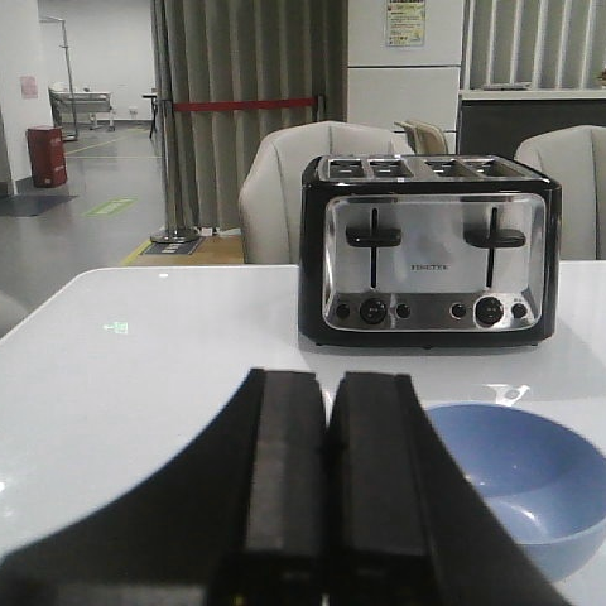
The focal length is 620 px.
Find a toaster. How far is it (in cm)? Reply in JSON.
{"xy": [428, 251], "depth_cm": 61.2}
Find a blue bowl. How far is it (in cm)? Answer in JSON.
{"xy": [547, 482], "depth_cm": 40.0}
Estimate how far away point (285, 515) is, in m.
0.08
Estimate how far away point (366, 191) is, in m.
0.59
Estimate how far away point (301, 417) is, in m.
0.10
